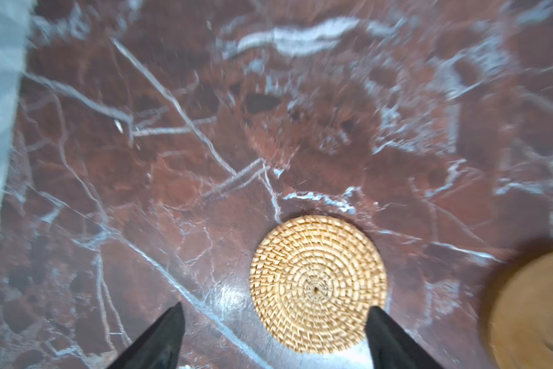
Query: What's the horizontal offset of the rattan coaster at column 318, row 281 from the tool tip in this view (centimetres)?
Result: right by 3.6
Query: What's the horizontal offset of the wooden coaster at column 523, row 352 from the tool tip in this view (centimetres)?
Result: right by 17.9
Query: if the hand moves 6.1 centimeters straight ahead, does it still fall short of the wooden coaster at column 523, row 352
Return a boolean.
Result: false
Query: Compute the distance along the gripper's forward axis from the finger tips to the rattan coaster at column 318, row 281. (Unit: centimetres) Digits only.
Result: 6.6
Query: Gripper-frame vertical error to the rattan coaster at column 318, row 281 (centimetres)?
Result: down by 4.8
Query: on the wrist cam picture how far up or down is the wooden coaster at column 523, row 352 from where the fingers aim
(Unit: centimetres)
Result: down by 7.9
